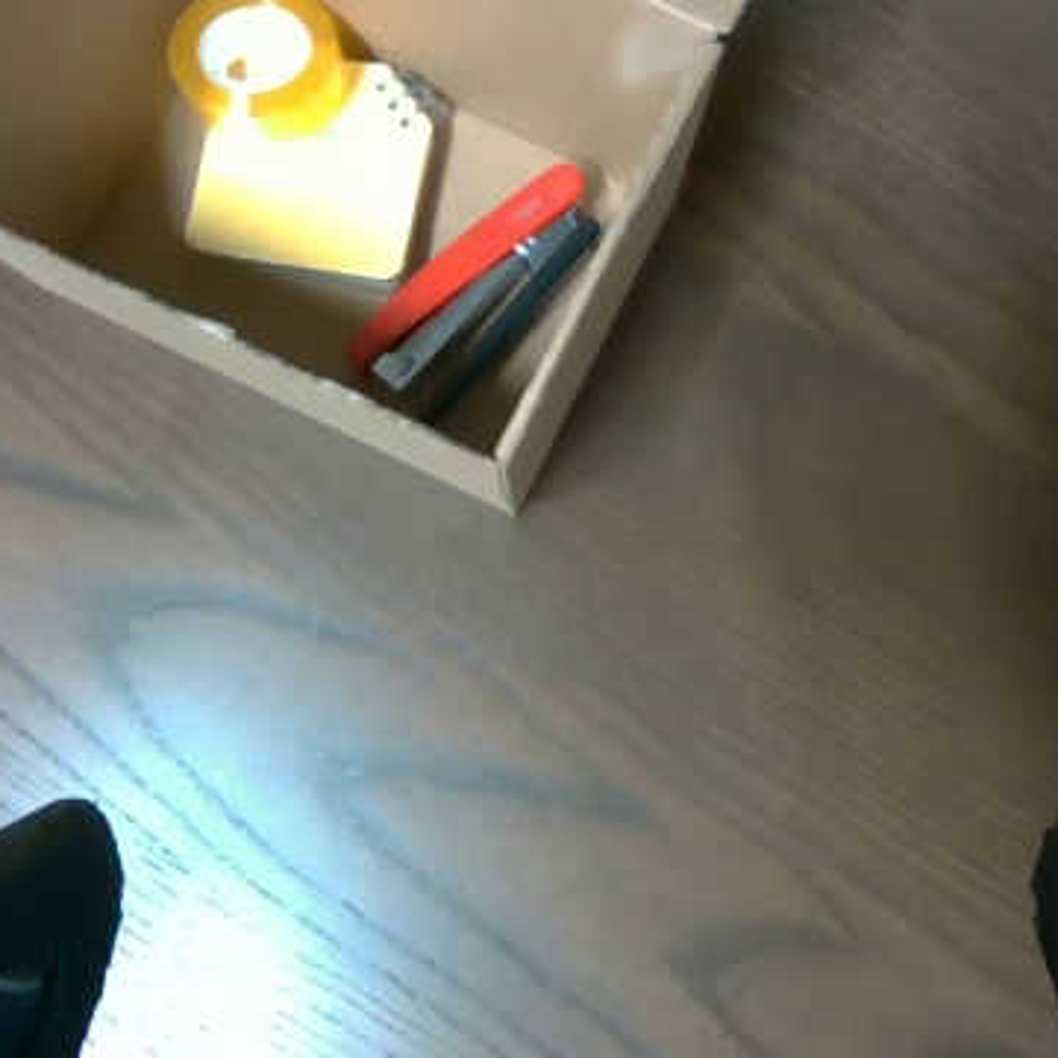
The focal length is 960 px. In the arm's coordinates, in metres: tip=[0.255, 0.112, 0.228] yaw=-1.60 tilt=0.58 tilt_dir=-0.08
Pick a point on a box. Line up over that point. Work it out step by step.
Box: pixel (24, 127)
Where the gripper would land: (548, 731)
Offset right in the picture ≈ -0.162 m
Offset up in the picture ≈ 0.185 m
Picture right, in the arm's axes = (cos(yaw), sin(yaw)) = (cos(-1.60), sin(-1.60)) = (-0.029, -1.000)
Picture up, in the arm's axes = (-sin(yaw), cos(yaw)) = (1.000, -0.029)
Move = offset right × picture right + offset up × picture up = -0.162 × (-0.029, -1.000) + 0.185 × (1.000, -0.029) = (0.190, 0.157) m
Goal = tip + move = (0.255, 0.112) + (0.190, 0.157) = (0.445, 0.269) m
Distance to move = √(0.190² + 0.157²) = 0.246 m
Lined up already (within 0.02 m)? 0.246 ≥ 0.02, so no
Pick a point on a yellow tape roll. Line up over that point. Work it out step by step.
Yellow tape roll: pixel (260, 63)
Where the gripper would land: (548, 731)
Offset right in the picture ≈ -0.102 m
Offset up in the picture ≈ 0.230 m
Picture right, in the arm's axes = (cos(yaw), sin(yaw)) = (cos(-1.60), sin(-1.60)) = (-0.029, -1.000)
Picture up, in the arm's axes = (-sin(yaw), cos(yaw)) = (1.000, -0.029)
Move = offset right × picture right + offset up × picture up = -0.102 × (-0.029, -1.000) + 0.230 × (1.000, -0.029) = (0.233, 0.095) m
Goal = tip + move = (0.255, 0.112) + (0.233, 0.095) = (0.488, 0.207) m
Distance to move = √(0.233² + 0.095²) = 0.252 m
Lined up already (within 0.02 m)? 0.252 ≥ 0.02, so no
